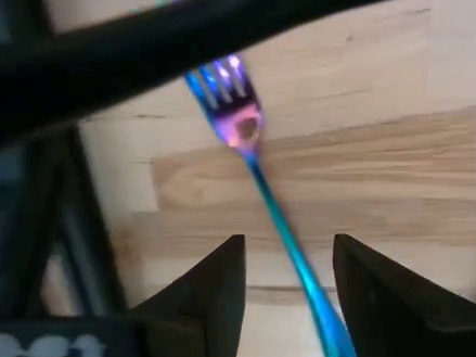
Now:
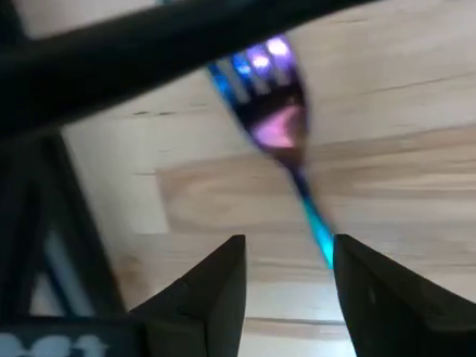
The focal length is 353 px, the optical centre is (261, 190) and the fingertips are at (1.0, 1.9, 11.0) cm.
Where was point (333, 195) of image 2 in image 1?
[281, 179]
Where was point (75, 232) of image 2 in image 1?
[84, 211]
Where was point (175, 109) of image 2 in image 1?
[165, 112]
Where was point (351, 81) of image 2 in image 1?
[288, 94]
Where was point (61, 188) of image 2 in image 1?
[77, 169]
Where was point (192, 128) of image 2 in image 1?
[177, 127]
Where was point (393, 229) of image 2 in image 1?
[328, 206]
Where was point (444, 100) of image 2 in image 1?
[354, 107]
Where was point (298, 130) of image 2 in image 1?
[253, 130]
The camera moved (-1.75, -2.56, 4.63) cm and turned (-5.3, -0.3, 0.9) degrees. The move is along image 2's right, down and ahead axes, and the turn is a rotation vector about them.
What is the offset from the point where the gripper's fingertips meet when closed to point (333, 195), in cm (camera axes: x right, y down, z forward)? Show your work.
In image 1: (281, 179)
Lens distortion: small
Corrected for the turn = (281, 179) rotated by (5.3, 0.3, -0.9) degrees = (283, 146)
Shift in x = 283 - 333 = -50 px
Pixels from centre = 283 - 261 = 22 px
Depth = (focal length · move right - pixels from centre · move ahead) / shift = (353 · (-1.75) - 22 · 4.63) / (-50) = (-617.75 - 101.86) / (-50) = -719.61 / (-50) = 14.4 cm
Right of the camera = (x - centre x) · depth / focal length = (333 - 261) · 14.4 / 353 = 2.9 cm
Down from the camera = (y - centre y) · depth / focal length = (195 - 190) · 14.4 / 353 = 0.2 cm
From the fingertips = (right, down, depth) - fingertips = (2.9, 0.2, 14.4) - (1.0, 1.9, 11.0) = (1.9, -1.7, 3.4) cm
Would closing now pinch that exact spot? no
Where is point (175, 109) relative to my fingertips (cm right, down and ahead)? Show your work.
In image 1: (165, 112)
Lens distortion: small
Corrected for the turn = (165, 112) rotated by (5.3, 0.3, -0.9) degrees = (163, 79)
Shift in y = 79 - 109 = -30 px
Pixels from centre = 79 - 190 = -111 px
Depth = (focal length · move down - pixels from centre · move ahead) / shift = (353 · (-2.56) - (-111) · 4.63) / (-30) = (-903.68 - (-513.93)) / (-30) = -389.75 / (-30) = 13.0 cm
Right of the camera = (x - centre x) · depth / focal length = (175 - 261) · 13.0 / 353 = -3.2 cm
Down from the camera = (y - centre y) · depth / focal length = (109 - 190) · 13.0 / 353 = -3.0 cm
From the fingertips = (right, down, depth) - fingertips = (-3.2, -3.0, 13.0) - (1.0, 1.9, 11.0) = (-4.2, -4.9, 2.0) cm
Would closing now pinch that exact spot? no
